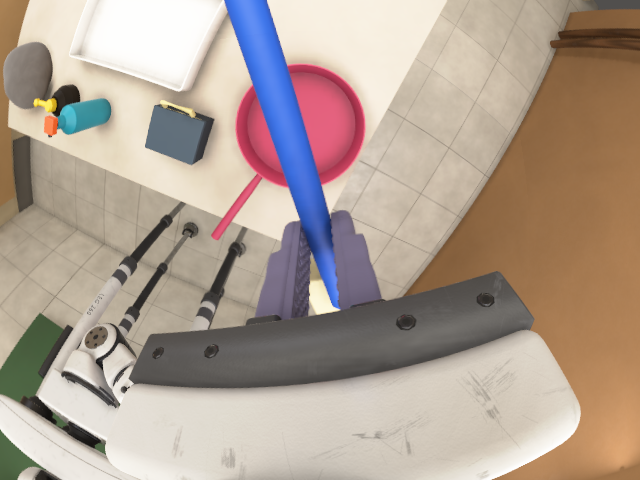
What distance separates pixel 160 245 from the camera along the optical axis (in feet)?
5.008

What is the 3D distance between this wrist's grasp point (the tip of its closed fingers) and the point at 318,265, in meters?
0.021

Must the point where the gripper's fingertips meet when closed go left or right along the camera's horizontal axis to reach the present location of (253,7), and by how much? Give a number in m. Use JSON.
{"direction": "left", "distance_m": 0.024}

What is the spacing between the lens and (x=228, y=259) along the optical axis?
0.980 m

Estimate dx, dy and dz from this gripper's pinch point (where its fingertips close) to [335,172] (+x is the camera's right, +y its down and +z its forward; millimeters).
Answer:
(33, -139, 403)

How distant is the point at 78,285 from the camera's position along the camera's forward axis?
1.159 meters

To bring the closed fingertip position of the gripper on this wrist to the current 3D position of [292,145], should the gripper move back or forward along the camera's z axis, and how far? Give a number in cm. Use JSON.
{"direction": "back", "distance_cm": 4.5}

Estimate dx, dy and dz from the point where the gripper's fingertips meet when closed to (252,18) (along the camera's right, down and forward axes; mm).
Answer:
(-25, -75, -81)

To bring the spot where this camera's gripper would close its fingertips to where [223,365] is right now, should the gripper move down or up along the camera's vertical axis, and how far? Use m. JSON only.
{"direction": "down", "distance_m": 0.036}

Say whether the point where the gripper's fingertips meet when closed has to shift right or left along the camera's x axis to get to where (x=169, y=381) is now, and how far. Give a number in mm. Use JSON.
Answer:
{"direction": "left", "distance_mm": 40}

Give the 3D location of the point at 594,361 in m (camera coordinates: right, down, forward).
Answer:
(0.902, 0.399, 0.470)

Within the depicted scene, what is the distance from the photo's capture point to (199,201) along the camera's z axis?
0.617m

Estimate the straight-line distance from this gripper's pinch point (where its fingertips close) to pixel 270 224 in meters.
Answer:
0.518

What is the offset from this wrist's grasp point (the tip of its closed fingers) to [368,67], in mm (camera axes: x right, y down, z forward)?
(100, -352, 314)

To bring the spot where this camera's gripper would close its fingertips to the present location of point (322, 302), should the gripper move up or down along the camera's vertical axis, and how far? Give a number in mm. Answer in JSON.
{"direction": "down", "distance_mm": 50}

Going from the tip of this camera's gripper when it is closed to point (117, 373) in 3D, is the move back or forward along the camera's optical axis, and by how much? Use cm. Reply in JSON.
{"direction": "forward", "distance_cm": 17.9}

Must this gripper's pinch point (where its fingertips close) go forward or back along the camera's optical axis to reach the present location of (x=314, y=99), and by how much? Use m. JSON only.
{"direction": "forward", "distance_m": 0.346}

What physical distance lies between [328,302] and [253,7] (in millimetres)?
179
